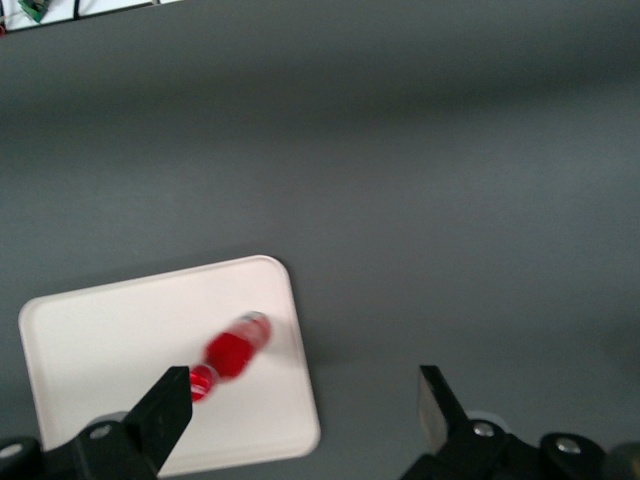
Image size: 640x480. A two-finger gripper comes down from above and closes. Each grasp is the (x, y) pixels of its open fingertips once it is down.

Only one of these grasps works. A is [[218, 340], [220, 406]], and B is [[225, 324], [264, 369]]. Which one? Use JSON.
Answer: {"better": "A", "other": "misses"}

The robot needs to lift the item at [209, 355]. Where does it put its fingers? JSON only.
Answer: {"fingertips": [[199, 344], [235, 391]]}

